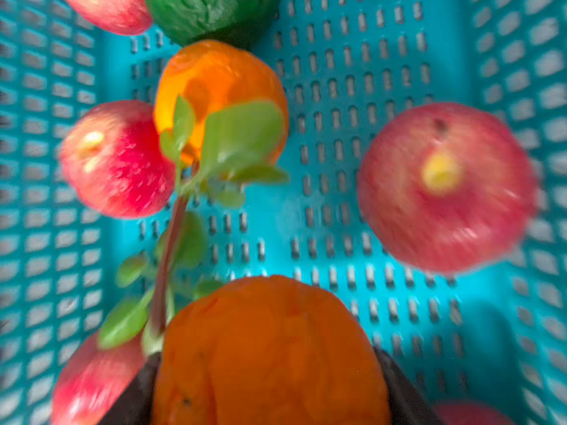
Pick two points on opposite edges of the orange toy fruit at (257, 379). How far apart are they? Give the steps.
Real size ≈ 5.2 cm
Opposite edges: (157, 379), (383, 379)
Size in the image = 383 - 157 = 226 px
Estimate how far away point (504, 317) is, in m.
0.139
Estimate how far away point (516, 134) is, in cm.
12.5
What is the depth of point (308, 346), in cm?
7.2
